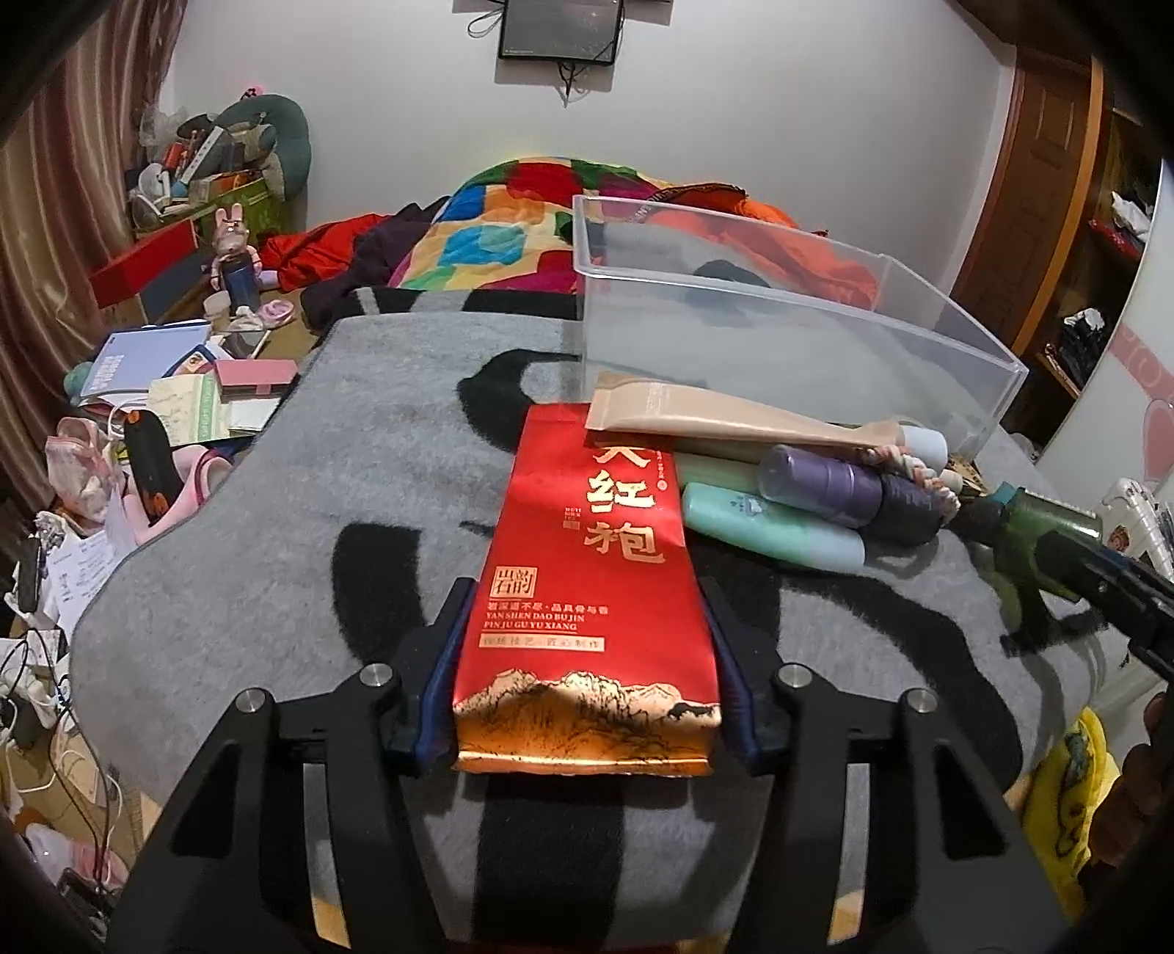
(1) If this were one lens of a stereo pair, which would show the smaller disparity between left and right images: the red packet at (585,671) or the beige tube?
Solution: the beige tube
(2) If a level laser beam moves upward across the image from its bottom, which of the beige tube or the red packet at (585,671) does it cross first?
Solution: the red packet
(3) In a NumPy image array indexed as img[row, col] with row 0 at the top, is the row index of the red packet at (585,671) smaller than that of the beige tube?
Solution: no
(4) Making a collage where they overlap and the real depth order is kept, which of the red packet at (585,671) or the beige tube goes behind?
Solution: the beige tube
